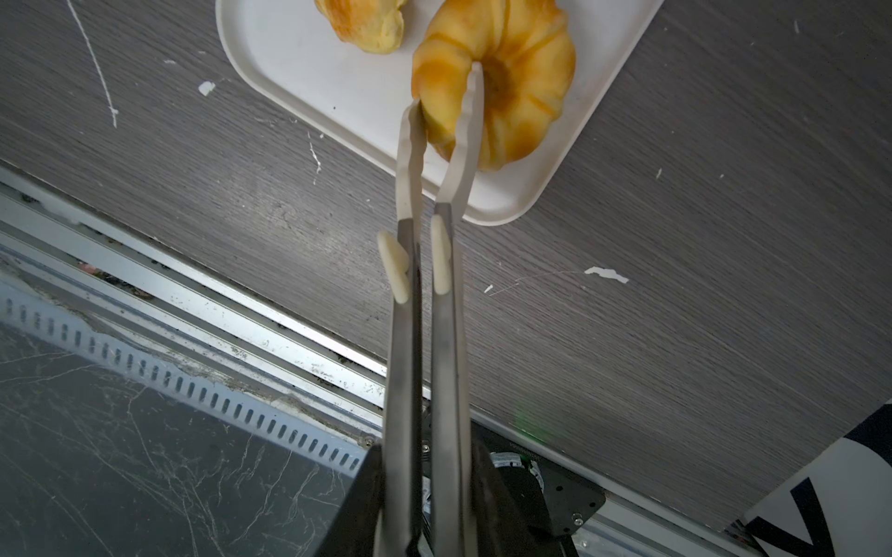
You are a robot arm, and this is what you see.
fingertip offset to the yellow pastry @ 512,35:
right by 4.3cm; up by 11.9cm; forward by 12.0cm
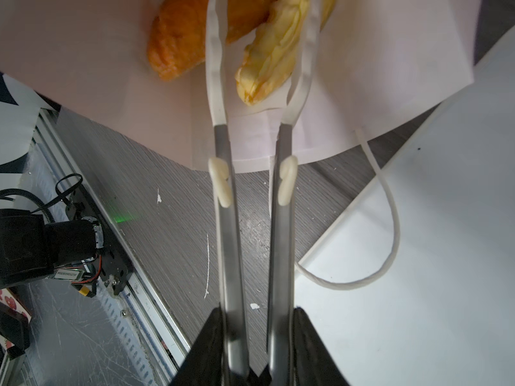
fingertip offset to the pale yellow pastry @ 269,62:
right by 1.0cm; up by 9.8cm; forward by 12.2cm
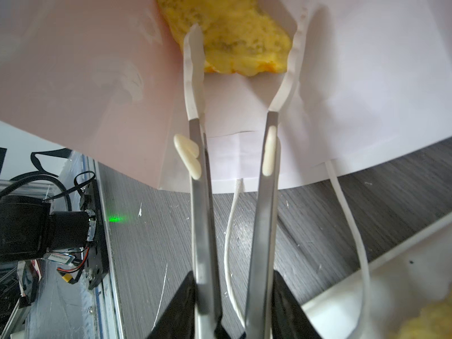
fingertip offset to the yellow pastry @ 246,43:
right by 1.2cm; up by 10.4cm; forward by 10.6cm
